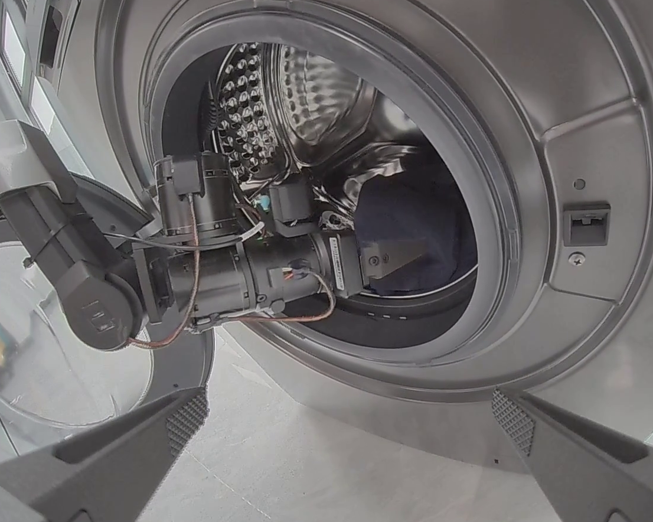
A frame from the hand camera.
The point at (296, 489) sits 51.4 cm from the camera.
From the viewpoint of this photo, the point at (382, 443) is 52.2 cm away.
In this photo, of the point at (161, 300) and the point at (556, 214), the more distant one is the point at (161, 300).
From where the picture was taken, the point at (136, 284) is about 19.7 cm away.
Seen from the camera, the point at (596, 369) lies at a depth of 15.6 cm.
